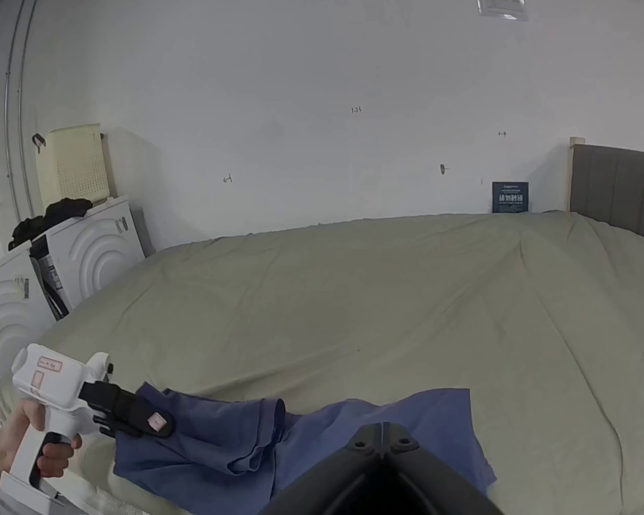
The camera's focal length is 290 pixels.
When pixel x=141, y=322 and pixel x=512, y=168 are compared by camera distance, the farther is pixel x=512, y=168.
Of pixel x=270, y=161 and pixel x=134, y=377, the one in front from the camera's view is pixel x=134, y=377.
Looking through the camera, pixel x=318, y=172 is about 1.3 m away.
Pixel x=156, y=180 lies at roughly 1.5 m from the camera.
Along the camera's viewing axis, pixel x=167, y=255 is 1.3 m out.
